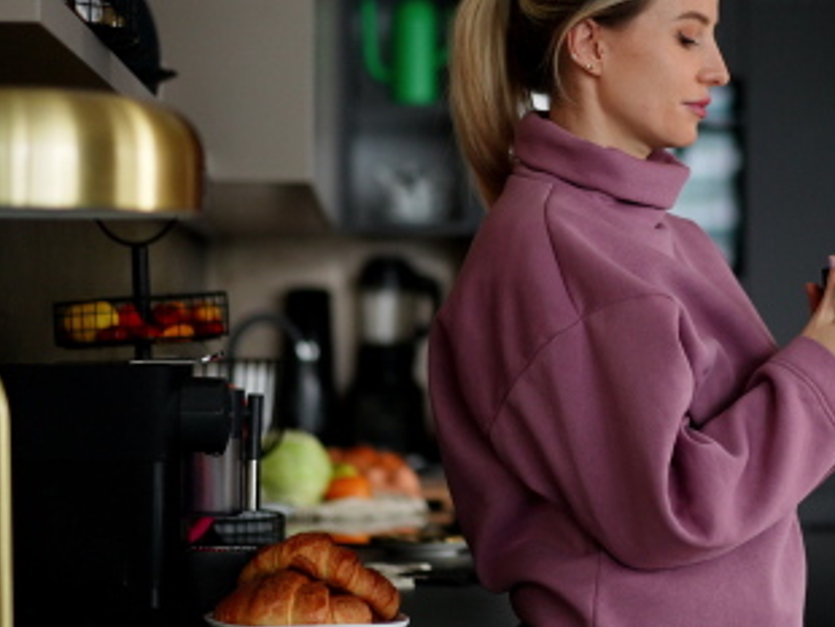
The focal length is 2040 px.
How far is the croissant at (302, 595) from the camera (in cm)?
167.8
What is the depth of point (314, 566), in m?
1.730
